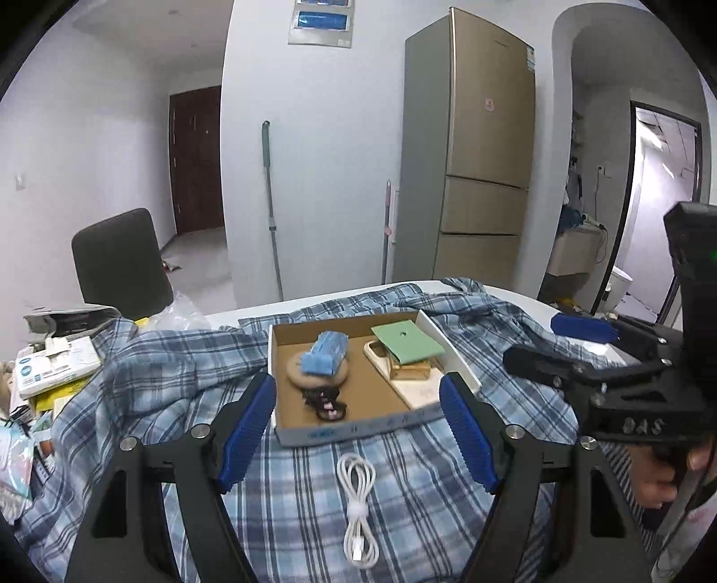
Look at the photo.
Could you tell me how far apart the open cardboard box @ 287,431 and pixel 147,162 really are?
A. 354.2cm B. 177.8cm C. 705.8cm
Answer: A
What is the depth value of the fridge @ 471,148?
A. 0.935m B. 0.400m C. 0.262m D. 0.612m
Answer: A
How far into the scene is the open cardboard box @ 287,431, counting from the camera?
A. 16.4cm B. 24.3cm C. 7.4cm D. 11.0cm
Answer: B
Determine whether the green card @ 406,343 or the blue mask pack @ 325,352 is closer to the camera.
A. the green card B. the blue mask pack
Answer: B
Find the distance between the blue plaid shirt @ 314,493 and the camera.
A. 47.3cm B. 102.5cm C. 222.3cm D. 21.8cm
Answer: D
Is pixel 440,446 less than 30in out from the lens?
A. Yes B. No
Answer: A
